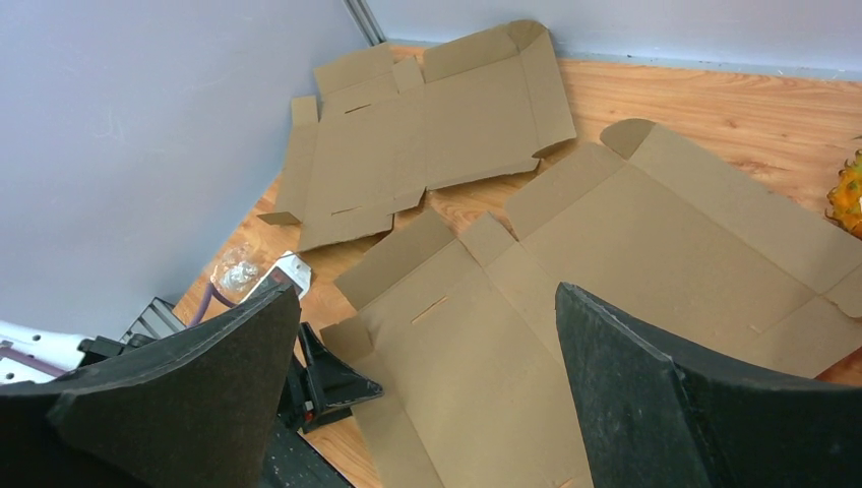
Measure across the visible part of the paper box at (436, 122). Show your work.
Actual size ~ 52.5 cm
Edge pixels: (285, 165), (563, 88)
Size in the image = sqrt((563 - 285)**2 + (165 - 88)**2) = 288 px
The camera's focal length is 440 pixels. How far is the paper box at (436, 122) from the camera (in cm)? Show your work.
Distance from the camera = focal length * actual size / size in the image = 440 * 52.5 / 288 = 80.2 cm
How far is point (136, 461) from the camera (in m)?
0.068
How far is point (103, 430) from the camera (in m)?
0.061
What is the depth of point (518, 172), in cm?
61.6
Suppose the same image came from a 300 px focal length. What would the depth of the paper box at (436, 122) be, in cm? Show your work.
Distance from the camera = focal length * actual size / size in the image = 300 * 52.5 / 288 = 54.7 cm
